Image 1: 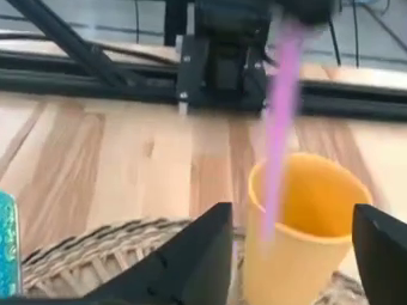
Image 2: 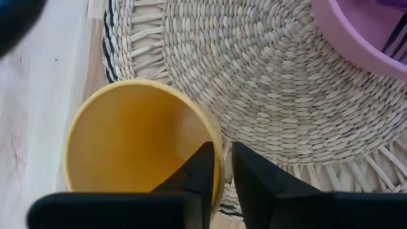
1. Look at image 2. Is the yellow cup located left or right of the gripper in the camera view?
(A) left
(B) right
A
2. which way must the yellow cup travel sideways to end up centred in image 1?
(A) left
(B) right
A
